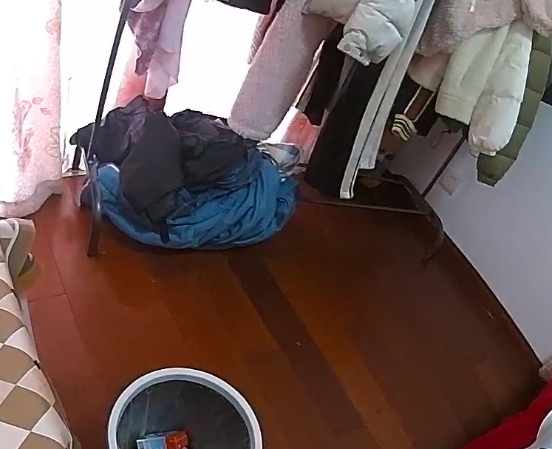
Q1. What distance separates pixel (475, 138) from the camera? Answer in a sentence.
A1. Pixel (475, 138) appears at a camera distance of 1238 millimeters.

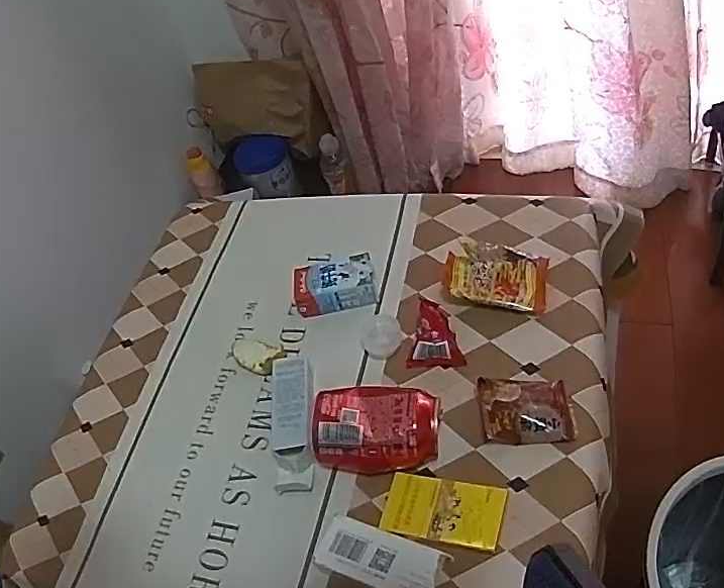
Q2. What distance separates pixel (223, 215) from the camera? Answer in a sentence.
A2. Pixel (223, 215) appears at a camera distance of 841 millimeters.

